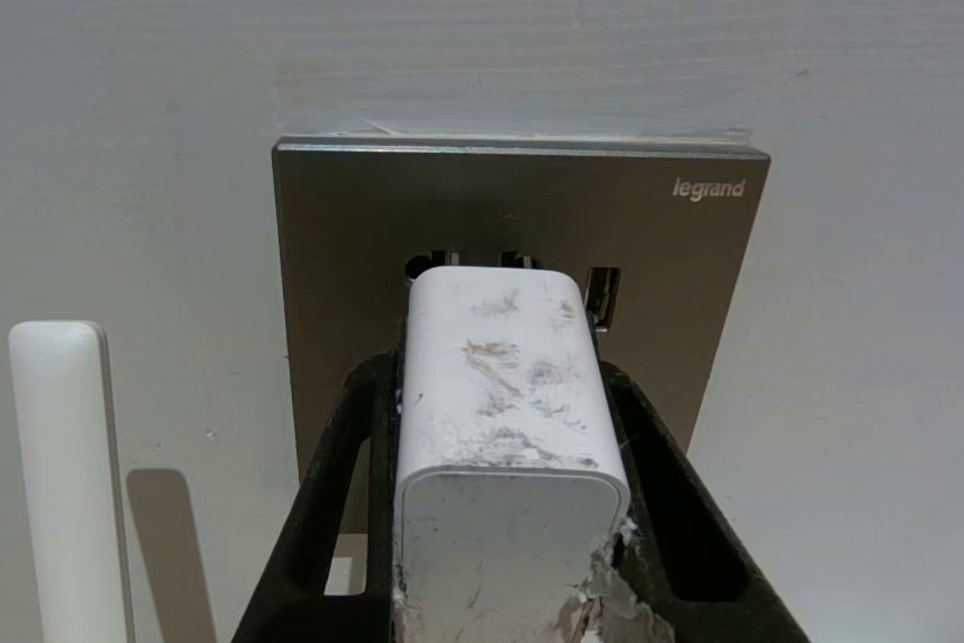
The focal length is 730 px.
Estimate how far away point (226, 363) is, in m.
0.15
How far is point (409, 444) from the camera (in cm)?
9.6
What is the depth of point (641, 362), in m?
0.14
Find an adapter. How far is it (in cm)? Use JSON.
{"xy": [508, 478], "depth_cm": 9.4}
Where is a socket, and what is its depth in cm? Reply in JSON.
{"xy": [513, 223], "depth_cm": 12.7}
